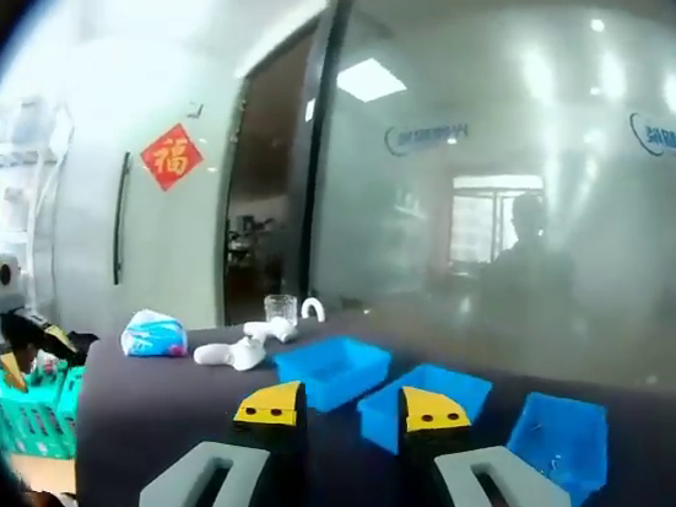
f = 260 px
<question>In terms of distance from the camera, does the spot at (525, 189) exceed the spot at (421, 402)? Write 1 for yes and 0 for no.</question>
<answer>1</answer>
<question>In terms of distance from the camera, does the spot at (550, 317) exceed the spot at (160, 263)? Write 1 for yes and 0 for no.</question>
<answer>0</answer>
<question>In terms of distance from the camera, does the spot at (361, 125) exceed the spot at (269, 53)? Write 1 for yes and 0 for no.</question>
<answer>0</answer>
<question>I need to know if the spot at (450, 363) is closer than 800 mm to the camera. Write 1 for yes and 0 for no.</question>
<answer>1</answer>
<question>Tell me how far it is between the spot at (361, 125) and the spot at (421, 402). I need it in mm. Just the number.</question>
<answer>786</answer>
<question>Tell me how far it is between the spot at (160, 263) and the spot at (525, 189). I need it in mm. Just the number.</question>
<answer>1736</answer>
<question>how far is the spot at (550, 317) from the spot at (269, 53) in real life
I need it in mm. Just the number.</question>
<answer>1910</answer>
